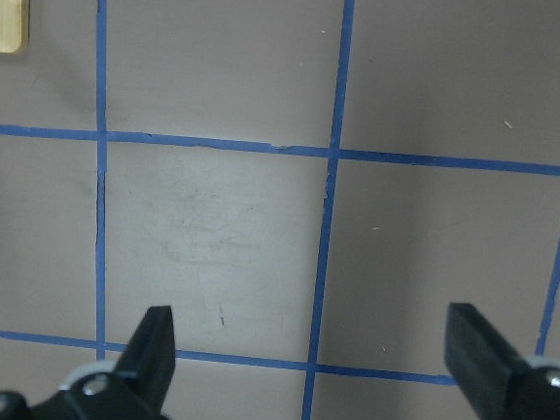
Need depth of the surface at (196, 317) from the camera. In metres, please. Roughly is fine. 0.50 metres
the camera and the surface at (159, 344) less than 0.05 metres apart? No
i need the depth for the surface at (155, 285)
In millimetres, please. 495 millimetres
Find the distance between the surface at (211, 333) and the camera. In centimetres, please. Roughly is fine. 50 centimetres
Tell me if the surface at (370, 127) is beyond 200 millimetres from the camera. Yes
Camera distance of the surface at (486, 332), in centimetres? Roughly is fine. 12 centimetres
